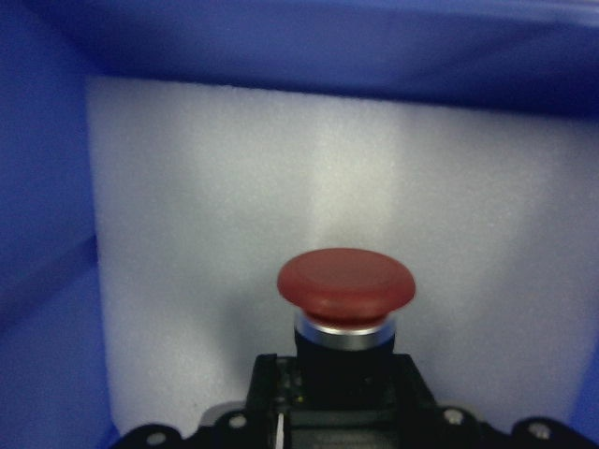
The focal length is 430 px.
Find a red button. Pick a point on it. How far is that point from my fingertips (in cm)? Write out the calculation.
Where the fingertips would meet: at (334, 384), depth ≈ 16.0 cm
Red button: at (346, 287), depth ≈ 12.0 cm
Ahead = object depth - fingertip depth = 12.0 - 16.0 = -4.0 cm
Right of the fingertips ≈ 0.1 cm
Down from the fingertips ≈ -4.2 cm
Distance = sqrt(ahead^2 + right^2 + down^2) = sqrt((-4.0)^2 + 0.1^2 + (-4.2)^2) = 5.8 cm
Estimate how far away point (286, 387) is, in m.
0.131
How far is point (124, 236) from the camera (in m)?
0.149
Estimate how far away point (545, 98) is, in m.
0.123
